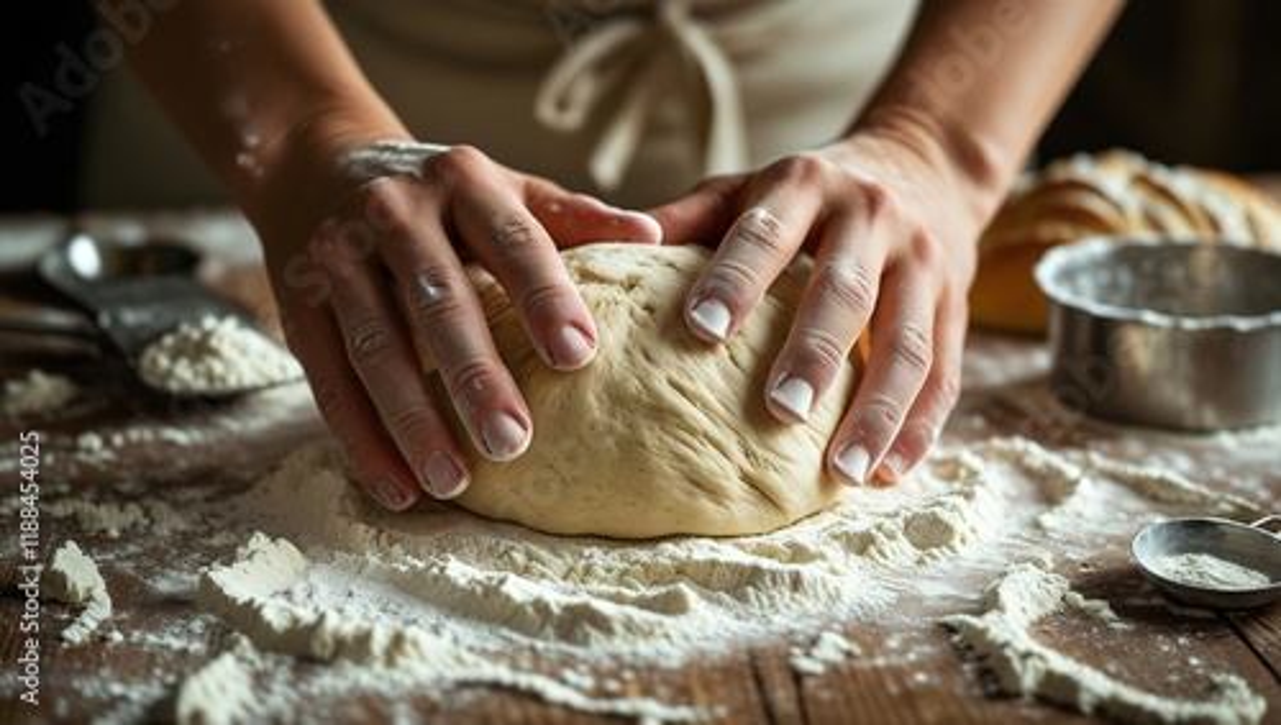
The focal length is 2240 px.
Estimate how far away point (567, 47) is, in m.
1.383
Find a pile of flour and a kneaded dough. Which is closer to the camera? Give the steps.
Pile of flour: at (216, 359), depth ≈ 117.1 cm
Kneaded dough: at (657, 413), depth ≈ 97.3 cm
Comparison: 97.3 < 117.1
Closer: kneaded dough
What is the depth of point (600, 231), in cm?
104.8
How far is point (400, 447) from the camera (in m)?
0.981
